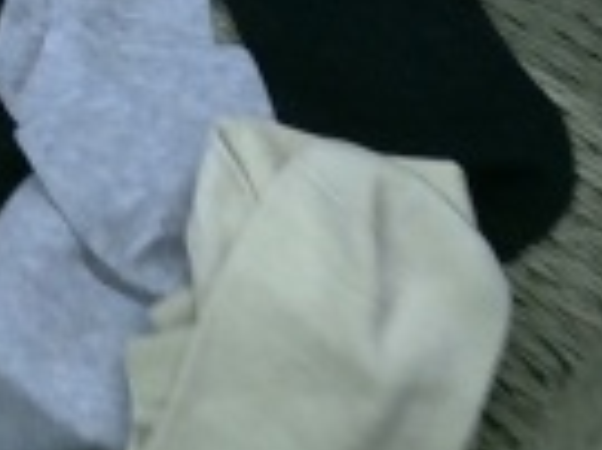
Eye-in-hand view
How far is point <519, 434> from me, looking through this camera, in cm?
27.3 centimeters.
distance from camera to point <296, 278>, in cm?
25.1 centimeters.
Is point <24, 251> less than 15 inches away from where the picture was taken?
Yes.
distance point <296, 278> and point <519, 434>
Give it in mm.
80 millimeters.
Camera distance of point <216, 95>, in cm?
28.8 centimeters.
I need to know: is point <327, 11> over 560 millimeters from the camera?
No.
